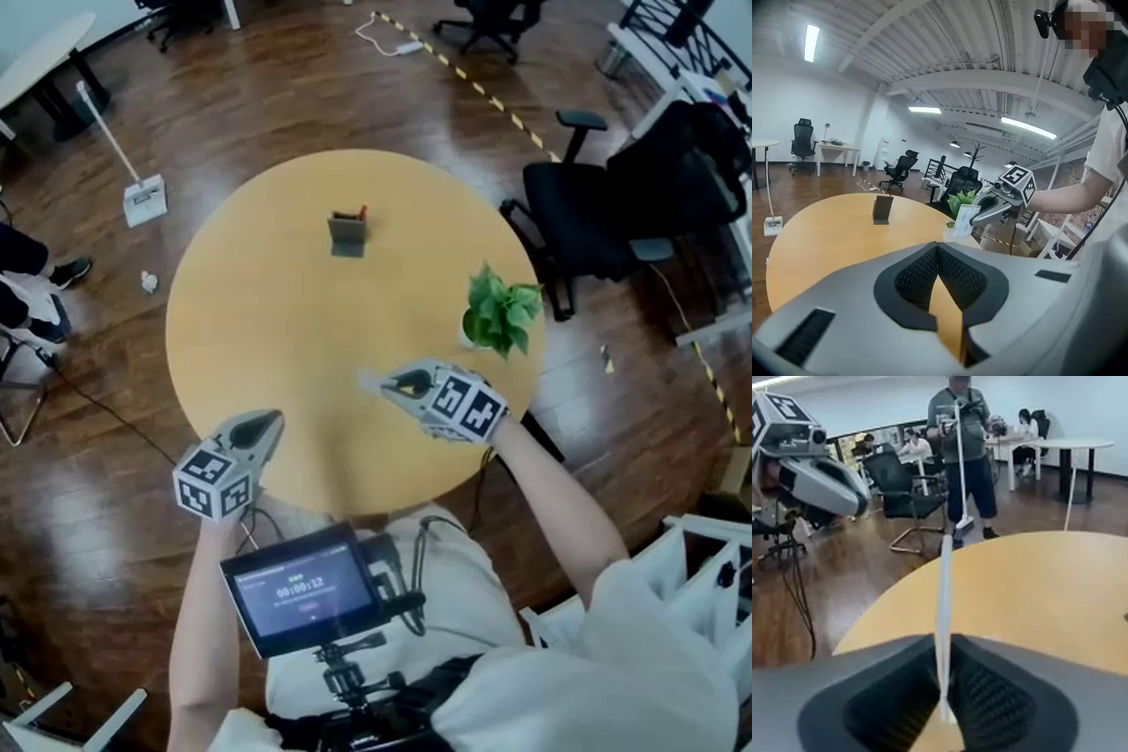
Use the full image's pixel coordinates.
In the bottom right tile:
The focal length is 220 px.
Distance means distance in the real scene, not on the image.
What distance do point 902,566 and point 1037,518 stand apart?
1571mm

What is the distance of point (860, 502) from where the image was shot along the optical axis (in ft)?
0.72

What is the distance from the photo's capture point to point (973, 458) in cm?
162.7

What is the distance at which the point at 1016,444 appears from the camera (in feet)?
9.46

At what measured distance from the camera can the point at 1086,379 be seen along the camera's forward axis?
230.9cm

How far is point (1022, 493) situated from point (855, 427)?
12.784ft

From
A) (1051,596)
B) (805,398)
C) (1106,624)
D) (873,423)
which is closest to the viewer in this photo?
(1106,624)

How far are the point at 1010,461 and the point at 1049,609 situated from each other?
3173 mm

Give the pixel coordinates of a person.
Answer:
(956, 445)

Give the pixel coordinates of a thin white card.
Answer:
(945, 588)

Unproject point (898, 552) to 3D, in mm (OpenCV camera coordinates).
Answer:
(-424, -109, 2307)

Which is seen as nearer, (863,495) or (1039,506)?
(863,495)

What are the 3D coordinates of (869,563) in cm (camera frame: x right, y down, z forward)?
(-72.0, 0.5, 225.2)

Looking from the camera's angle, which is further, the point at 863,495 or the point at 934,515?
the point at 934,515

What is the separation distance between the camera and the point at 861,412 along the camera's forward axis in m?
4.10

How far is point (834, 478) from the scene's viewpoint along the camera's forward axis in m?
0.25

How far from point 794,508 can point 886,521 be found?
2.95m

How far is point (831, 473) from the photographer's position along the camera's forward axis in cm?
24.7

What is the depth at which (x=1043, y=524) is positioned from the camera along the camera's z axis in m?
2.25
